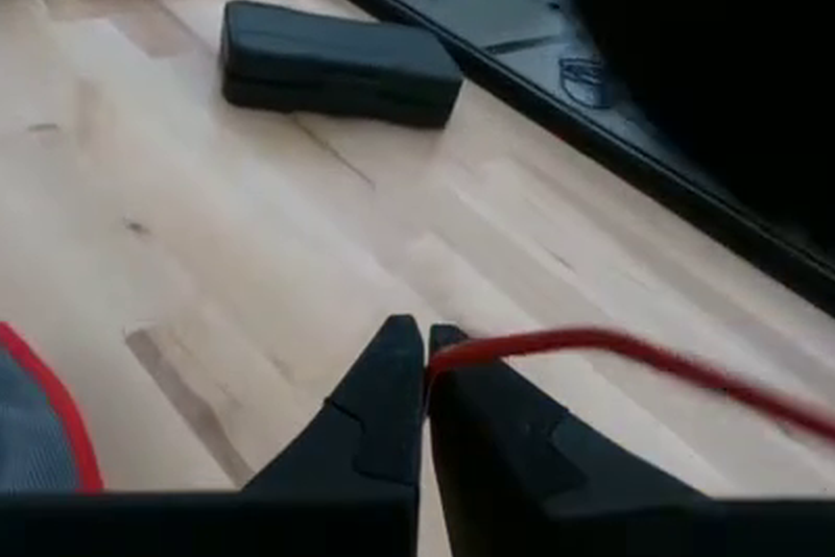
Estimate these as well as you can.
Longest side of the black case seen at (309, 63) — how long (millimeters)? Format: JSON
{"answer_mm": 158}
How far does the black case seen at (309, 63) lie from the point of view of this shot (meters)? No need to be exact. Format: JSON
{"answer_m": 0.43}
